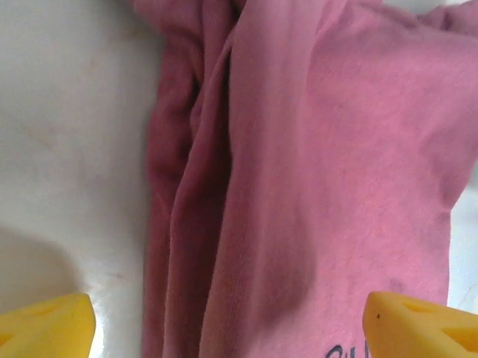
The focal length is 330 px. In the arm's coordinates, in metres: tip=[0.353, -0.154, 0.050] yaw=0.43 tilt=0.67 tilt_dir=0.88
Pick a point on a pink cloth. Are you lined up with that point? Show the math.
Pink cloth: at (320, 129)
Where the gripper would land if lowered straight down: (228, 309)
Error right in the picture: about 0.043 m
Error up in the picture: about 0.050 m
Picture right, in the arm's axes = (cos(yaw), sin(yaw)) = (cos(0.43), sin(0.43)) = (0.909, 0.417)
Picture up, in the arm's axes = (-sin(yaw), cos(yaw)) = (-0.417, 0.909)
Move = error right * picture right + error up * picture up = 0.043 * (0.909, 0.417) + 0.050 * (-0.417, 0.909) = (0.018, 0.063) m
Goal = tip + move = (0.353, -0.154) + (0.018, 0.063) = (0.371, -0.091) m
Distance to move = sqrt(0.018^2 + 0.063^2) = 0.066 m
Lined up (within 0.02 m)? 0.066 >= 0.02, so no
